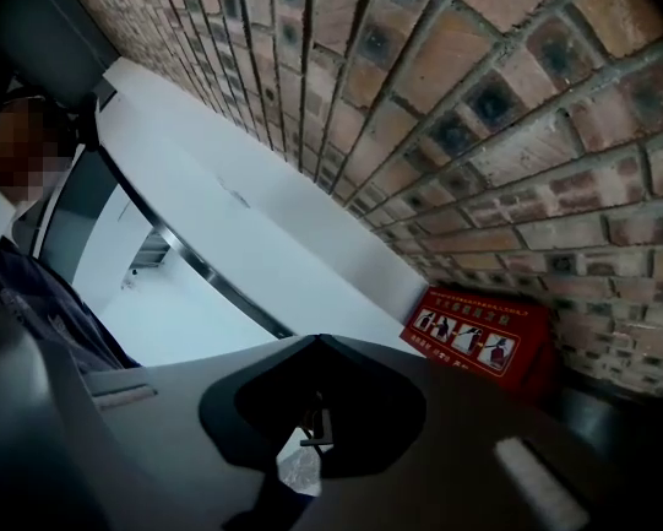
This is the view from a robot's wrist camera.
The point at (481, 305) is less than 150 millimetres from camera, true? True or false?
false
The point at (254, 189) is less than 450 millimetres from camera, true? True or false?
false
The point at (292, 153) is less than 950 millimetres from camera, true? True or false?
true
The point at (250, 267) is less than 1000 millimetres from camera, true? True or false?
true
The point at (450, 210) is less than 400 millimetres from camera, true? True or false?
true
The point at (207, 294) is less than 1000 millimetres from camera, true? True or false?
false
